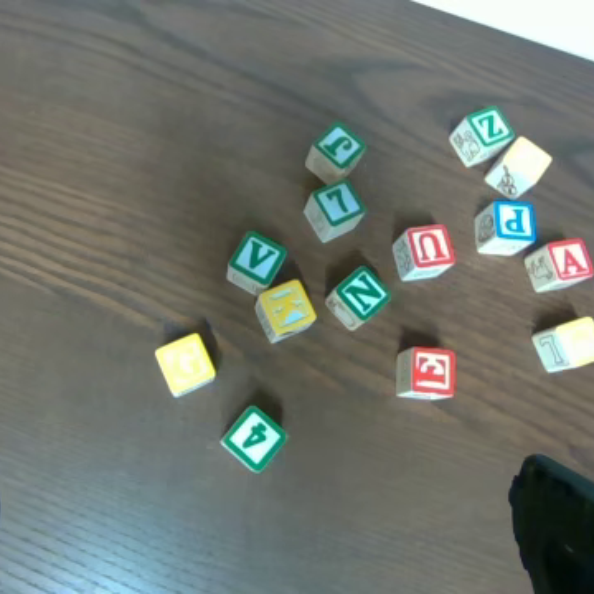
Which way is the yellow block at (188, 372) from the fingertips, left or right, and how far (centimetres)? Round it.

left by 4

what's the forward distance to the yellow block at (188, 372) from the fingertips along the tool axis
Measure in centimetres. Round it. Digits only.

21

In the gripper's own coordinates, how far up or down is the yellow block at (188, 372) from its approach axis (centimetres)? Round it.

down by 12

